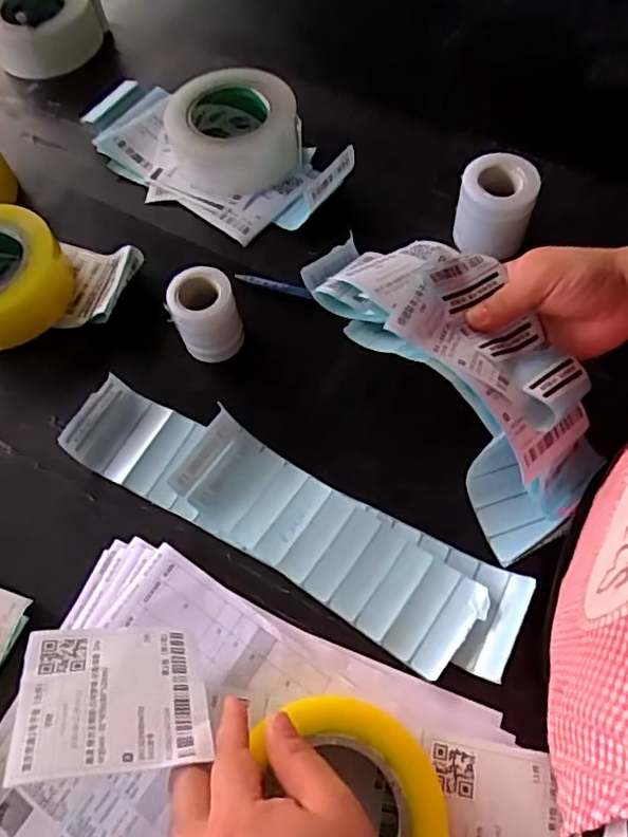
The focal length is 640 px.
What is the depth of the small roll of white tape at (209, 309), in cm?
51.4
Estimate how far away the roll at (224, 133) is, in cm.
61.6
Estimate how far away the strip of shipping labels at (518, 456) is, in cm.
44.6
